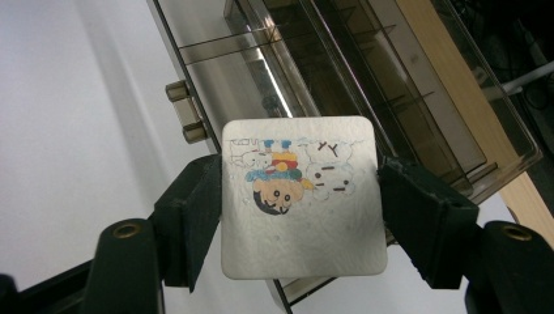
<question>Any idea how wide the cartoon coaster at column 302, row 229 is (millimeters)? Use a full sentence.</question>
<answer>Side to side, the width of the cartoon coaster at column 302, row 229 is about 50 mm.</answer>
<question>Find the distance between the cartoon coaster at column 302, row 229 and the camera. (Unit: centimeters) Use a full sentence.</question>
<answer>The distance between the lens and the cartoon coaster at column 302, row 229 is 8.9 cm.</answer>
